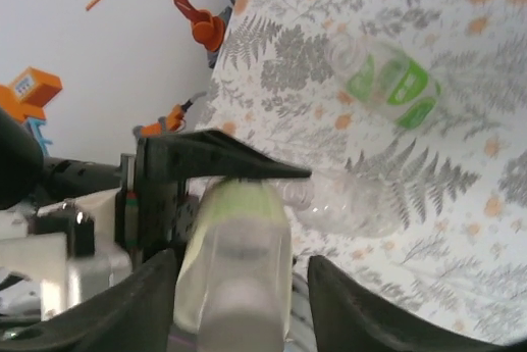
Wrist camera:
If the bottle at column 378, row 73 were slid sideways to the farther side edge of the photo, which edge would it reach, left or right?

Left

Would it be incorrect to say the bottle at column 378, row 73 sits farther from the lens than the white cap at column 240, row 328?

No

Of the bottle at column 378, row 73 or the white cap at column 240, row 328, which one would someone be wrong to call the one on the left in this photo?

The bottle

